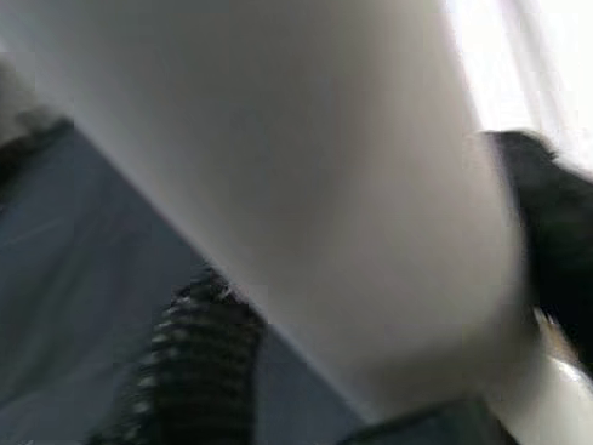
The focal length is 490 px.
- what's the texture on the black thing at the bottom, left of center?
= ridged, ribbed bands
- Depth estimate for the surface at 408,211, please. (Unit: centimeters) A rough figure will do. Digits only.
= 6
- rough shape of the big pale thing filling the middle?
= roughly cylindrical
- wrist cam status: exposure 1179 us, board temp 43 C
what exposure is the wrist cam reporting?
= 1179 us
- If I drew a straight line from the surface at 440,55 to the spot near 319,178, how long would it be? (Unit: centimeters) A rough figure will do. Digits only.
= 2
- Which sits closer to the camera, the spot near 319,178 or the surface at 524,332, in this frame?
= spot near 319,178
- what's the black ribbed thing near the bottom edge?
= looks like a gripper finger
